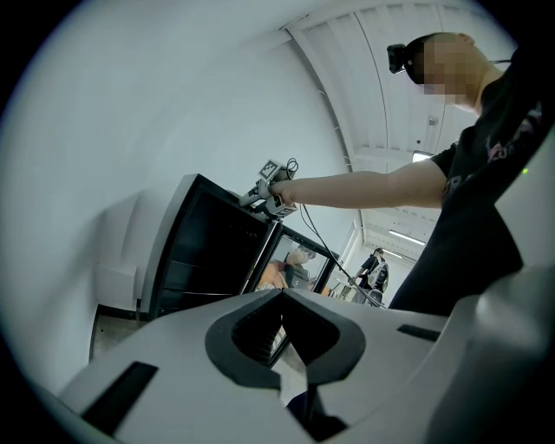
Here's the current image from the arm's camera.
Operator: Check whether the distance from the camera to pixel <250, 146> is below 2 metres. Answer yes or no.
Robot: Yes
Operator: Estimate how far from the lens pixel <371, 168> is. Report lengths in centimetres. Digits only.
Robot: 210.6
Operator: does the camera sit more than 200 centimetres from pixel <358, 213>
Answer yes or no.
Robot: Yes
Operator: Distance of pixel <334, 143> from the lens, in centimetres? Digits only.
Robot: 169.7
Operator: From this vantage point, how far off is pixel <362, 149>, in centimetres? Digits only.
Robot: 177.6
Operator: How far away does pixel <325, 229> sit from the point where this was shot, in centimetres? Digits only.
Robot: 215.8
